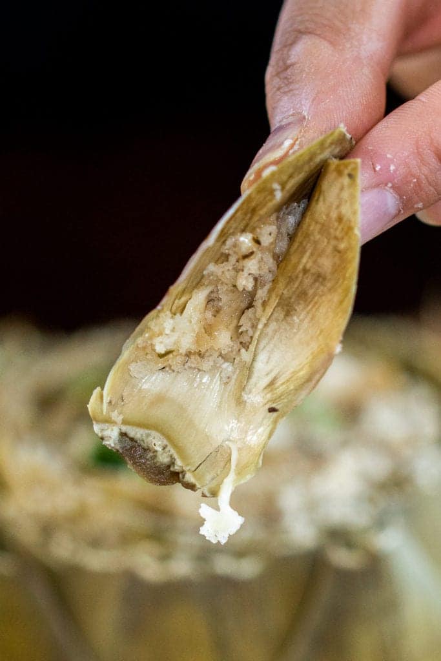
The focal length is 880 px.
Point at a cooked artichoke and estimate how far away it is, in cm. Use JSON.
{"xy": [241, 326], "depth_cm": 13.1}
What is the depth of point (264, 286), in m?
0.130
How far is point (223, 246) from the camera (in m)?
0.125
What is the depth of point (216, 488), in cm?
13.1
